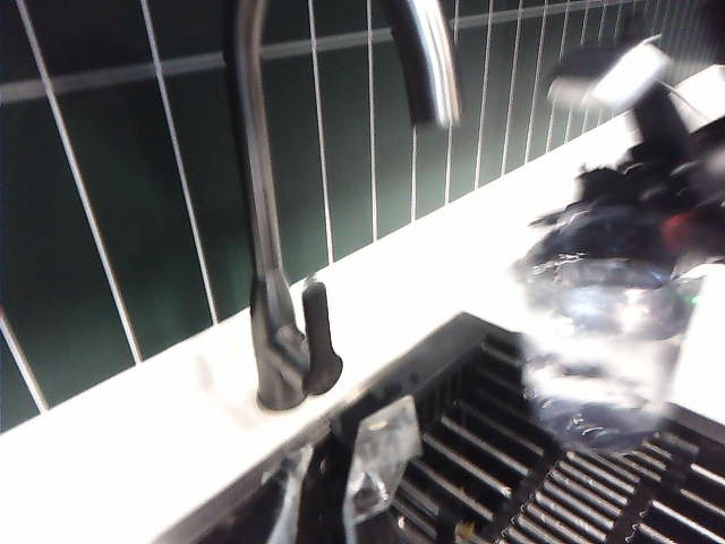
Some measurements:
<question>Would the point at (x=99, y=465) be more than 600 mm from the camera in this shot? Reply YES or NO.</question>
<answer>NO</answer>
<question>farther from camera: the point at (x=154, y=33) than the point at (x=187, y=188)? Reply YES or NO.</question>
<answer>NO</answer>
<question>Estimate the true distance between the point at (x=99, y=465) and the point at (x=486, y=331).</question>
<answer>388 mm</answer>
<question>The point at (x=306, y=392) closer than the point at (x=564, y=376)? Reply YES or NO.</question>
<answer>NO</answer>
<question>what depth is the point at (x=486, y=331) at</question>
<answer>566 mm</answer>
